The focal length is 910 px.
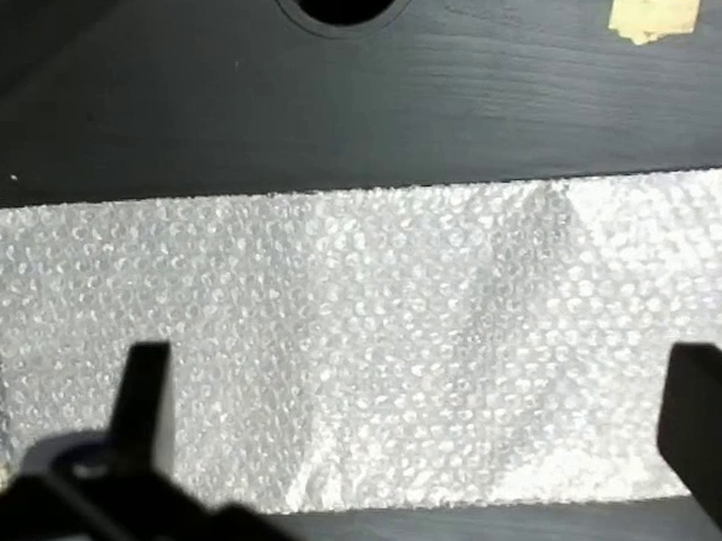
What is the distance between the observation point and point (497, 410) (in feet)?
1.969

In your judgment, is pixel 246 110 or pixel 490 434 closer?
pixel 246 110

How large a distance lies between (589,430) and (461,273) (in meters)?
0.139

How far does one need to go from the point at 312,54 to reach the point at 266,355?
0.187 metres

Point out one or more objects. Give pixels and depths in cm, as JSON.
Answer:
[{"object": "bubble wrap", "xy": [247, 318], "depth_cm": 56.2}]

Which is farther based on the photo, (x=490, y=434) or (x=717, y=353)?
(x=490, y=434)

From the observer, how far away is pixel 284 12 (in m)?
0.524

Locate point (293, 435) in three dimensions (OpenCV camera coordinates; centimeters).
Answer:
(-4.4, 10.7, 58.6)

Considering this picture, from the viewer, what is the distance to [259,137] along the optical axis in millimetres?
540

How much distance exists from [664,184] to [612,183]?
32 millimetres

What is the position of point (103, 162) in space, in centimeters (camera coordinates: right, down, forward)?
(-15.5, -6.5, 53.1)

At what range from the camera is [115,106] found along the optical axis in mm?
524

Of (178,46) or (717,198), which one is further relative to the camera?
(717,198)

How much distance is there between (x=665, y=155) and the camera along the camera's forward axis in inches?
22.69

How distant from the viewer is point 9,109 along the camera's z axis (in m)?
0.516

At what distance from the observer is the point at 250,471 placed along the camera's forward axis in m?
0.590

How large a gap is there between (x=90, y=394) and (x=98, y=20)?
0.764 feet

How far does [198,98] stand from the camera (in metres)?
0.530
